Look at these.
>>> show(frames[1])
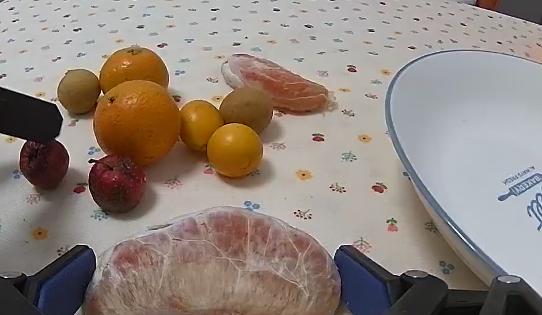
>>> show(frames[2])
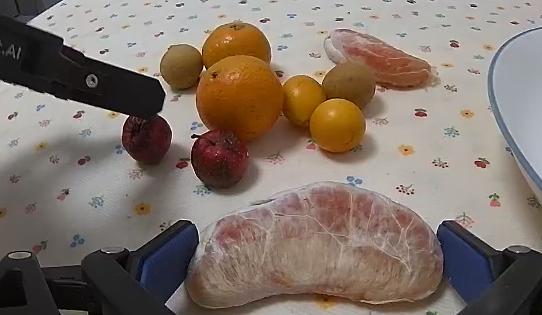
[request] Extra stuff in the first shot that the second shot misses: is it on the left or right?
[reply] Right.
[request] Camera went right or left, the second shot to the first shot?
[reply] Right.
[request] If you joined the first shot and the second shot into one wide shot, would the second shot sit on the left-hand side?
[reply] Yes.
